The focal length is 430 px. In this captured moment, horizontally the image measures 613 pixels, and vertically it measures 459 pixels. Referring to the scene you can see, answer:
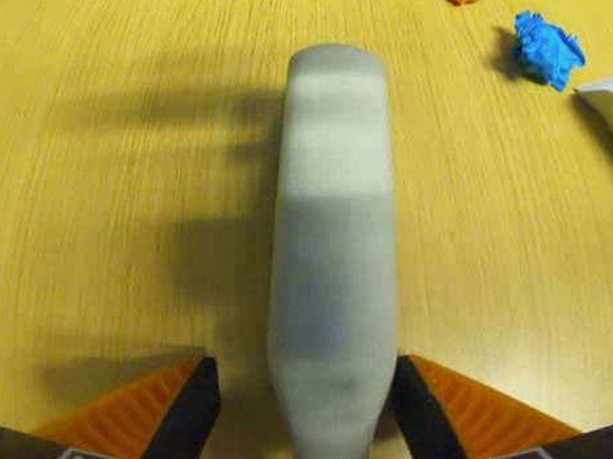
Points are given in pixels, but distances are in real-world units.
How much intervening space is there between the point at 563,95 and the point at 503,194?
3.38 inches

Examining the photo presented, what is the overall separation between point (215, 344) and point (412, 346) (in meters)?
0.075

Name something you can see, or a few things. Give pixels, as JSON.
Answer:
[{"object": "small broom", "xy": [331, 222]}]

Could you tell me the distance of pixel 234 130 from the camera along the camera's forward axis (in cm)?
18.2

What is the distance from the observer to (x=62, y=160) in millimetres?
178

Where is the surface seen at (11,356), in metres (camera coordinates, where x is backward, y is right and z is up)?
(-0.149, -0.132, -0.071)

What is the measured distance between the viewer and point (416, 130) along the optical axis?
183mm

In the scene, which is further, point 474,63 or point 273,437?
point 474,63

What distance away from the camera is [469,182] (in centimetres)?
17.5

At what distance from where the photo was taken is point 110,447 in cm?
8.3

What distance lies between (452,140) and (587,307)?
109 mm

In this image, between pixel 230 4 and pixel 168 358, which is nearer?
pixel 168 358

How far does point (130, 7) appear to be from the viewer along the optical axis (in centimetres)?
21.1

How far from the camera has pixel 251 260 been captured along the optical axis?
0.539 ft

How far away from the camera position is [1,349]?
0.149m

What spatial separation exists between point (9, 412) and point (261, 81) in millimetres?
220

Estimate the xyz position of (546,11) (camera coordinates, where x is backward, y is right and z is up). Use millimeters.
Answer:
(-210, 164, 159)
